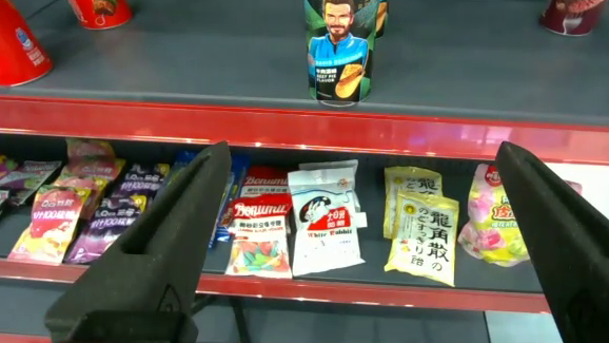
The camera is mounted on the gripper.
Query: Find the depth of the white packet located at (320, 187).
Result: Roughly 74.9 cm
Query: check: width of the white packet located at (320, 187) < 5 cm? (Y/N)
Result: N
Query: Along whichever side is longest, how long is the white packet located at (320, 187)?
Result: Roughly 21.1 cm
